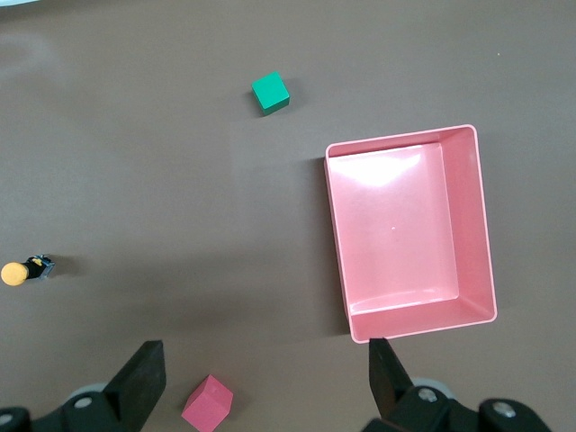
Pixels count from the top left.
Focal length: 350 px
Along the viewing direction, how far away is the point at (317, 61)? 24.7 inches
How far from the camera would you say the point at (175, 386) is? 25.9 inches
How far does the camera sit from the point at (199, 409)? 23.4 inches
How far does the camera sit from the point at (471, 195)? 23.1 inches
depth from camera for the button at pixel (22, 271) 20.8 inches
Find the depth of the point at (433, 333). 26.1 inches
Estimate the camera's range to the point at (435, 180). 25.4 inches
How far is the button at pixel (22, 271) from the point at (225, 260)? 12.4 inches
